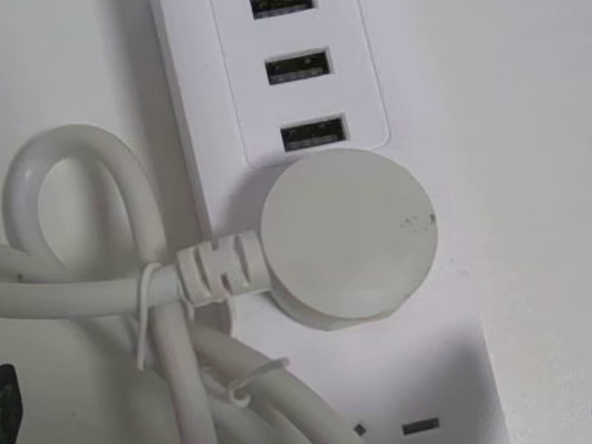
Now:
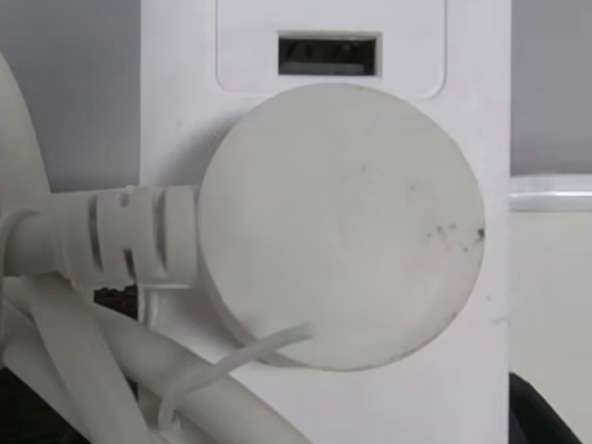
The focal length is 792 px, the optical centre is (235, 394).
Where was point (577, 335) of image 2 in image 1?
out of view
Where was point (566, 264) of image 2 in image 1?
out of view
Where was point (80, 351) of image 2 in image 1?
moved
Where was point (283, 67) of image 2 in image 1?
moved
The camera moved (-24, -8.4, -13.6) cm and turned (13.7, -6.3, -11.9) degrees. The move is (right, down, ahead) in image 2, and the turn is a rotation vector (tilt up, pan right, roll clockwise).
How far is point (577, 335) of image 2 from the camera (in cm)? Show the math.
Same point in image 1: out of view, so can't triangulate
Depth ~ 37.3 cm
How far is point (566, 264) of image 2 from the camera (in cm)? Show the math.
Same point in image 1: out of view, so can't triangulate
Depth ~ 38.4 cm
